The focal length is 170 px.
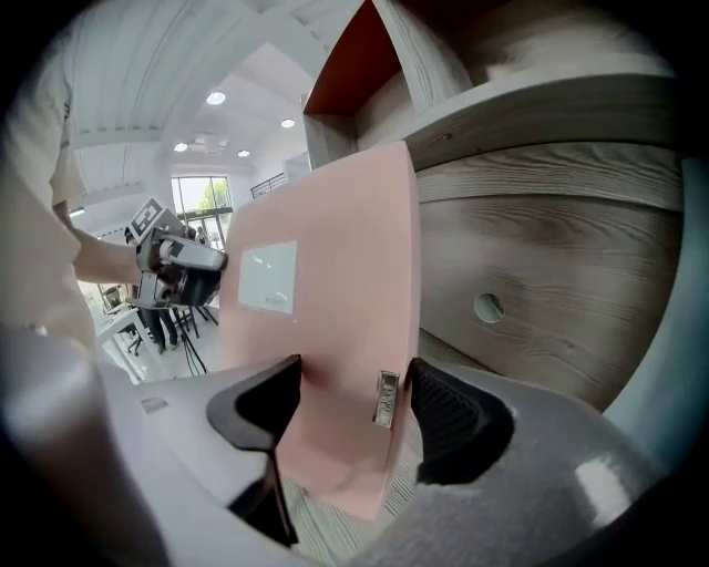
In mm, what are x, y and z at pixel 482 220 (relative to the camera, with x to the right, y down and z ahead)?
(177, -77, 191)

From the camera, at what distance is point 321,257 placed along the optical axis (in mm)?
117

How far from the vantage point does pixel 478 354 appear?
243 millimetres

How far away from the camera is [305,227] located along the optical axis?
0.123 metres

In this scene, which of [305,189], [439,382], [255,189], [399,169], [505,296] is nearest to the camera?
[439,382]

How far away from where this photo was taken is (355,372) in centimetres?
10.3

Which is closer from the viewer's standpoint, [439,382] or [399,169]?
[439,382]

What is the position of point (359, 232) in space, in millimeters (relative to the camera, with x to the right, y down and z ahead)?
(4, -29, 108)

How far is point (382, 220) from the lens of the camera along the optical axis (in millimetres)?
103

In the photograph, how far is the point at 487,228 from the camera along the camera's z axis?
0.615 ft

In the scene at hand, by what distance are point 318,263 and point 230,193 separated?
8.262 m

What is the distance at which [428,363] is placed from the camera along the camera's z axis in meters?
0.092

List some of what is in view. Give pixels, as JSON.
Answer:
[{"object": "small metal clasp", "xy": [386, 398]}]

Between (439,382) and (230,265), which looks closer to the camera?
(439,382)

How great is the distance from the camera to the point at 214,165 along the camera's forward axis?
437.5cm

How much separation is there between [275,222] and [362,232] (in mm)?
84

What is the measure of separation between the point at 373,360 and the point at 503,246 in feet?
0.720

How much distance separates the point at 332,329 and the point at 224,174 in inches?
330.29
